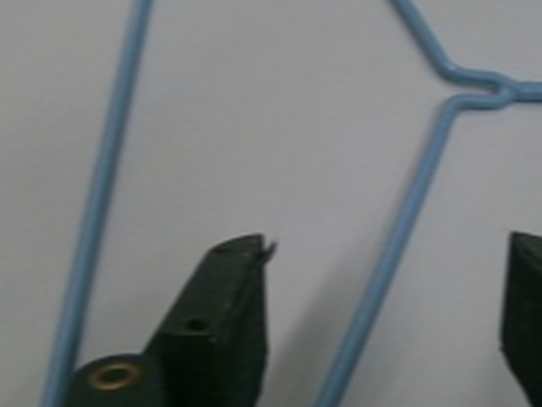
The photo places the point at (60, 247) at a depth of 14 cm.
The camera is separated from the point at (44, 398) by 12 cm.
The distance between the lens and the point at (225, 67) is 17 cm.
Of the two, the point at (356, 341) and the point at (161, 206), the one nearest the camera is the point at (356, 341).
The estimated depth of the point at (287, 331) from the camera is 13 cm.
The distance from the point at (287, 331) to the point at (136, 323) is 4 cm.
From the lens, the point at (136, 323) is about 13 cm away.
